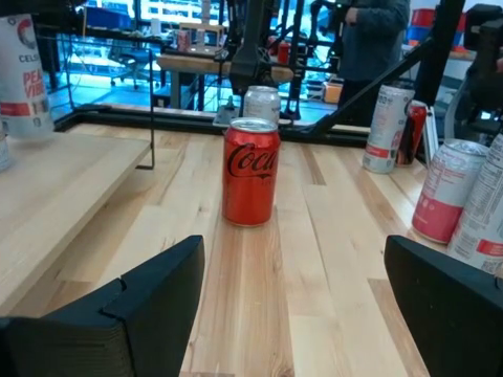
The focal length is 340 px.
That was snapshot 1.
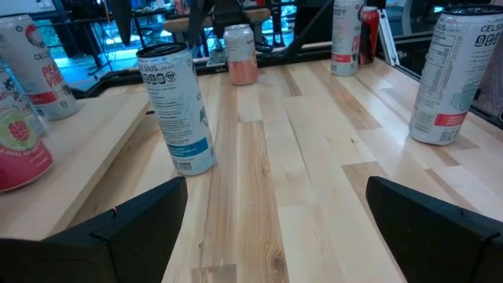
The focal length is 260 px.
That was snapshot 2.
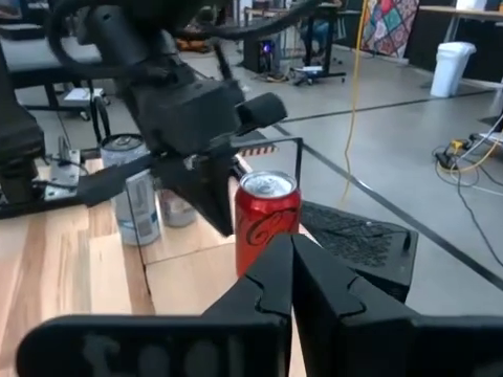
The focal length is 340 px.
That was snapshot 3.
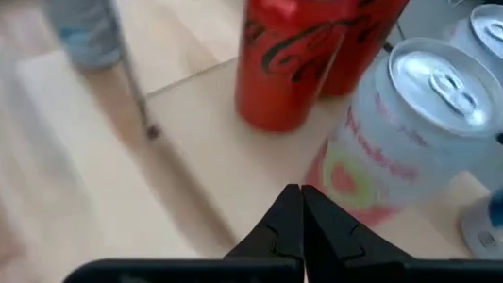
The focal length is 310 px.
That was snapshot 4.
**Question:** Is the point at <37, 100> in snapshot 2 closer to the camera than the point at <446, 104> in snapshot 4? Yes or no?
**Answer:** No.

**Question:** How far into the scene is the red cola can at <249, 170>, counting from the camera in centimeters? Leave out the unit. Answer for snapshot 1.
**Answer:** 37.5

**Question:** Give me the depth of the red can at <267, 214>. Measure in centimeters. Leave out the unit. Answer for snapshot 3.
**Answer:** 31.9

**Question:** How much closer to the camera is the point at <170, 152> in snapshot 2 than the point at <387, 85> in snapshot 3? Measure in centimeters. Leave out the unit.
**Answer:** 424.1

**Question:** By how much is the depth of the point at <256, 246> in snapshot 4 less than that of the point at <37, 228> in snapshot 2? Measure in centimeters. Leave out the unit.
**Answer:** 16.0

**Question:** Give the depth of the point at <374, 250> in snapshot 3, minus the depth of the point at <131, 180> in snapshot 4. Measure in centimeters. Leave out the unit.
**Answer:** 65.6

